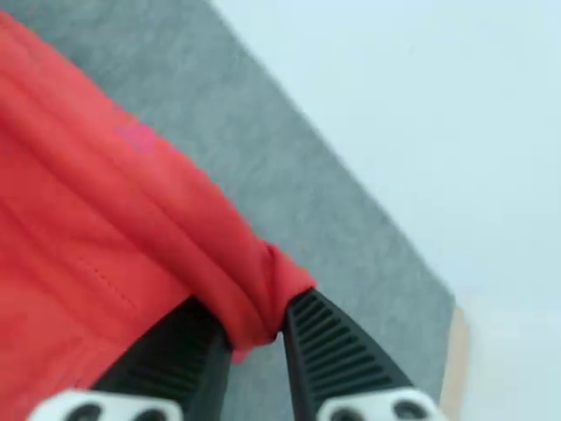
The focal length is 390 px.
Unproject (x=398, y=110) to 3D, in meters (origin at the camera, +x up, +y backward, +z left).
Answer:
(0.099, -0.390, -0.107)

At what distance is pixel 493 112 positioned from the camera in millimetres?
357

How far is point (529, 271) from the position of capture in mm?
472

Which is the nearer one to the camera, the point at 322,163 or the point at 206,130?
the point at 206,130

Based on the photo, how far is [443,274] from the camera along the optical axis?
0.532 meters

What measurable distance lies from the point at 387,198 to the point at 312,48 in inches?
7.74

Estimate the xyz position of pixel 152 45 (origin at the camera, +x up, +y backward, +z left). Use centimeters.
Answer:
(13.2, -31.7, 11.0)

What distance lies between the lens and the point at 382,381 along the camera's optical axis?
0.085m

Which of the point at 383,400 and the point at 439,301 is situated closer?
the point at 383,400

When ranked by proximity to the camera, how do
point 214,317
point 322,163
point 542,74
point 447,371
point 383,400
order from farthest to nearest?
point 447,371 → point 322,163 → point 542,74 → point 214,317 → point 383,400

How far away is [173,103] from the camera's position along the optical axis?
1.042 ft

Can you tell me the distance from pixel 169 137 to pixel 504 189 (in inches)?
13.00

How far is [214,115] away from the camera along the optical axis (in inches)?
13.52

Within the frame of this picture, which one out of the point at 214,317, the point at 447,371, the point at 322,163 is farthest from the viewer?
the point at 447,371

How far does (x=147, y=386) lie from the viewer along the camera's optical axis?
0.080 metres

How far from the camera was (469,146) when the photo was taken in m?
0.389

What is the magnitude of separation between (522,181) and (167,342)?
1.314 feet

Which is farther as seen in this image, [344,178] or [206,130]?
[344,178]

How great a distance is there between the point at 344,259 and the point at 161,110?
23.3 centimetres

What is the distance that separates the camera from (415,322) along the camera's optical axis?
0.482 m

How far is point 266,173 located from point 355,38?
144 millimetres

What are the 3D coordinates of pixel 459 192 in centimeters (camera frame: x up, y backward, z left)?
(2.0, -43.1, -18.5)

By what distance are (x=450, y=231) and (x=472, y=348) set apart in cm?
19.5
